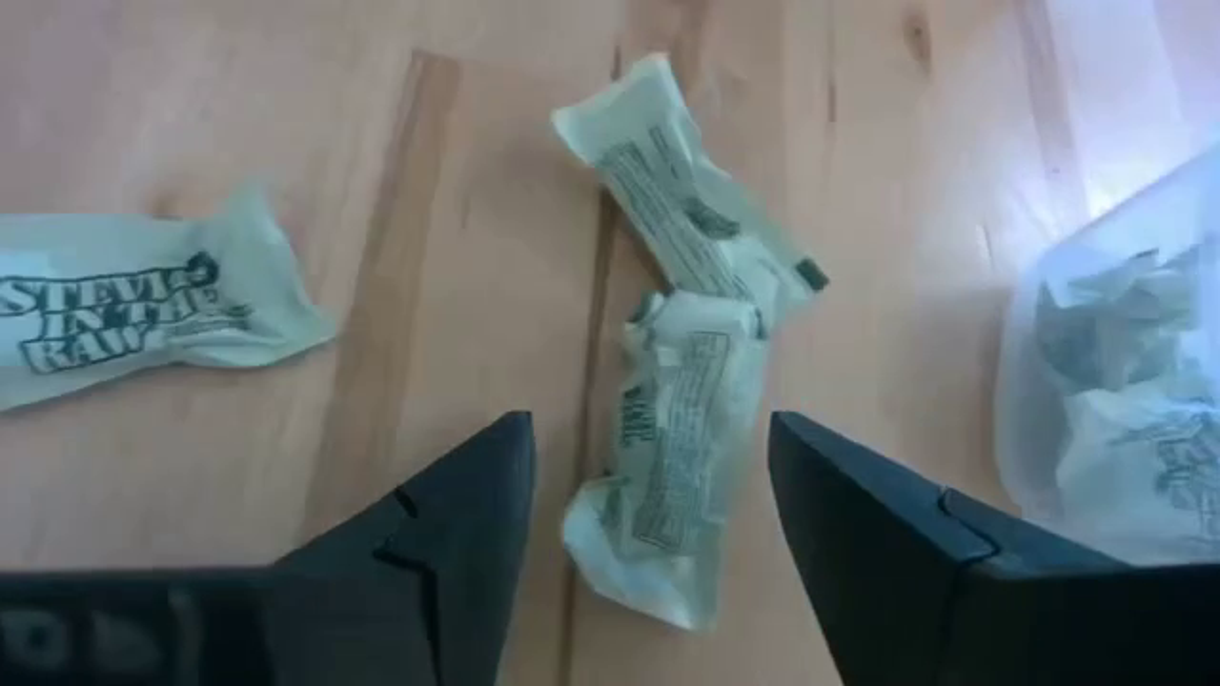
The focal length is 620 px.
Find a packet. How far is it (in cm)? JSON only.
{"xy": [727, 256], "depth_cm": 11.5}
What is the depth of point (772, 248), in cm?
11.7
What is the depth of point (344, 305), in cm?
11.0
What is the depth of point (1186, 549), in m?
0.117
